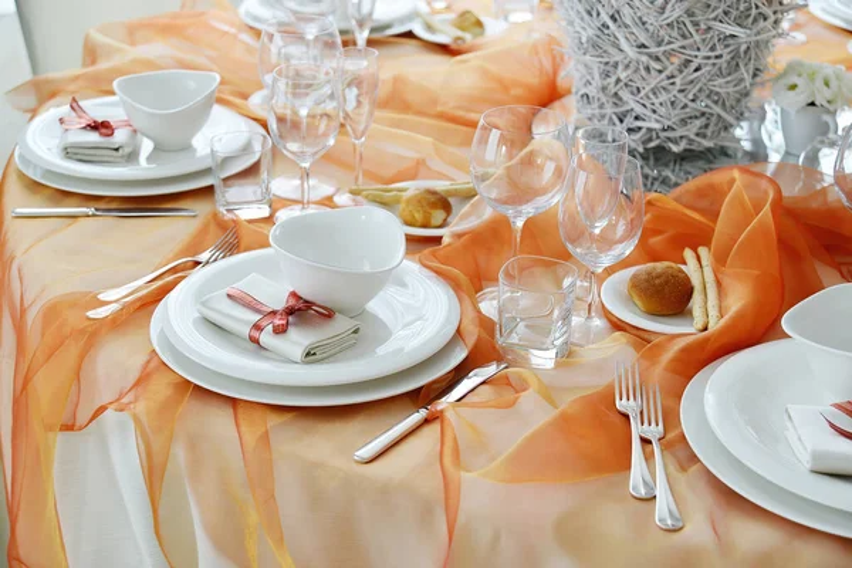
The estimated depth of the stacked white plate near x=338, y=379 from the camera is 5ft.
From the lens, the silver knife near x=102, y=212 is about 6ft away.
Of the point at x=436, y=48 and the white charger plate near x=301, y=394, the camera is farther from the point at x=436, y=48.
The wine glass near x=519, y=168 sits 5ft from the camera.
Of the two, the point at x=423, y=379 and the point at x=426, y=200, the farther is the point at x=426, y=200.
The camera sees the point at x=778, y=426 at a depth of 5ft.
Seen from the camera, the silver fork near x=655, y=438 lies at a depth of 5ft.
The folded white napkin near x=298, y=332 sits 5ft from the camera.
